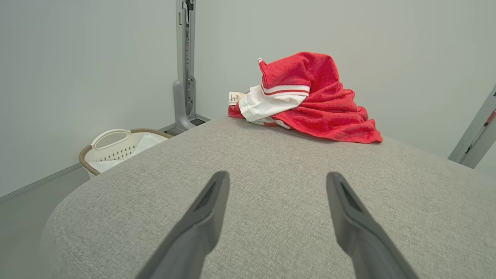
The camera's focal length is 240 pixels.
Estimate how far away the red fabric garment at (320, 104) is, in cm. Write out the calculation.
Real span ≈ 14.0 cm
Edge pixels: (317, 136), (325, 54)
Apparent span = √((325 - 317)² + (136 - 54)²) = 82 px
Distance = focal length × real span / apparent span = 240 × 14.0 / 82 = 41.0 cm
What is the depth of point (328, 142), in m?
0.402
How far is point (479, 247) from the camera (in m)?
0.256
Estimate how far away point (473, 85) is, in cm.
61.3
